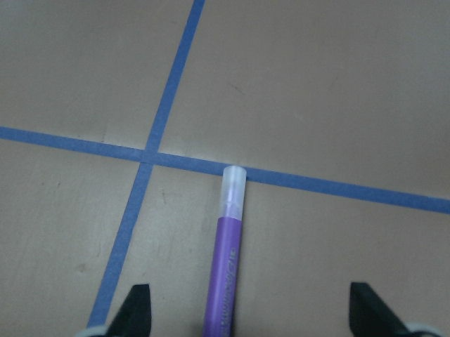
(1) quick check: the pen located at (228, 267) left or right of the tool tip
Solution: Left
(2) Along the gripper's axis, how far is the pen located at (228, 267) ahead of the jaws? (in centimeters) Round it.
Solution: Around 3 cm
